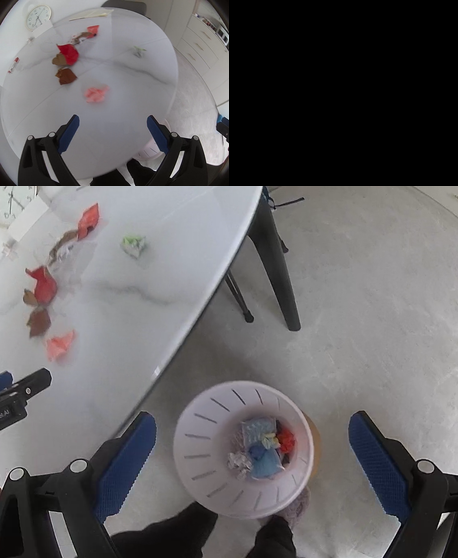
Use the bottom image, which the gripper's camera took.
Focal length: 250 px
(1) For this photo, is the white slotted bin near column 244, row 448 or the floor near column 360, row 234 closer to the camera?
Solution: the white slotted bin
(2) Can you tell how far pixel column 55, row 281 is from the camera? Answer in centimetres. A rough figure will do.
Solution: about 35cm
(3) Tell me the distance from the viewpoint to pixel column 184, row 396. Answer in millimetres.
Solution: about 1075mm
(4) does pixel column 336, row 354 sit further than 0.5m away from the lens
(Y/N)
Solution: Y
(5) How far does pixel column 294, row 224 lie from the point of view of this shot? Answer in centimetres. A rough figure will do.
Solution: about 116cm
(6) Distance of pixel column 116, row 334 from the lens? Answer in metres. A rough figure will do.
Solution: about 0.28m
